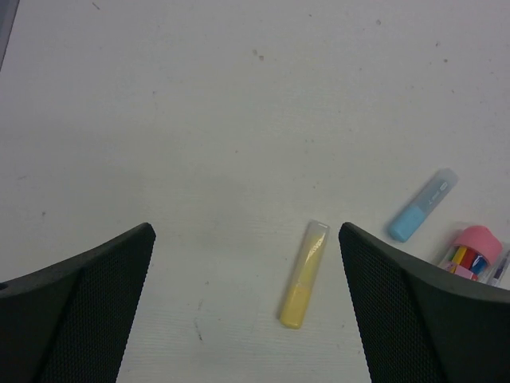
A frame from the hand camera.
Question: Find the true width of the light-blue marker at (x=404, y=225).
Answer: 2.5 cm

Question: Width of the yellow marker at (x=315, y=237) please.
Answer: 2.5 cm

Question: The yellow marker at (x=315, y=237) length?
Answer: 11.7 cm

Question: Camera distance of the light-blue marker at (x=404, y=225)?
Answer: 35.5 cm

